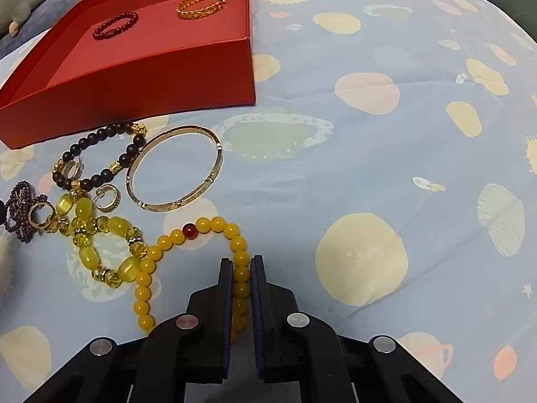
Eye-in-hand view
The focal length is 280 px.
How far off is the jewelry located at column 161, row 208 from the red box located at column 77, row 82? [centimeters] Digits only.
10.2
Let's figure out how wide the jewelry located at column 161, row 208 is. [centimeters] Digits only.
6.2
